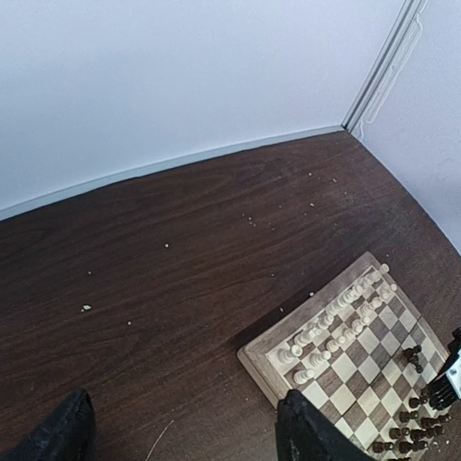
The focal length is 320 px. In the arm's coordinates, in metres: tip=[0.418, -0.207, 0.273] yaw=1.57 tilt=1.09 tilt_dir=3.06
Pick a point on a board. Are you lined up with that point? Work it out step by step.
Board: pixel (361, 389)
Spot straight below the gripper: (147, 439)
Offset right in the image ~ 0.260 m
Offset up in the image ~ 0.045 m
Image right, in the arm's axes = (cos(yaw), sin(yaw)) = (cos(1.57), sin(1.57)) = (0.001, 1.000)
Image up, in the arm's axes = (-sin(yaw), cos(yaw)) = (-1.000, 0.001)
Move = offset right * image right + offset up * image up = 0.260 * (0.001, 1.000) + 0.045 * (-1.000, 0.001) = (-0.045, 0.260) m
Goal = tip + move = (0.418, -0.207) + (-0.045, 0.260) = (0.373, 0.053) m
Length of the move = sqrt((-0.045)**2 + 0.260**2) = 0.264 m
Lined up (within 0.02 m)? 0.264 >= 0.02, so no
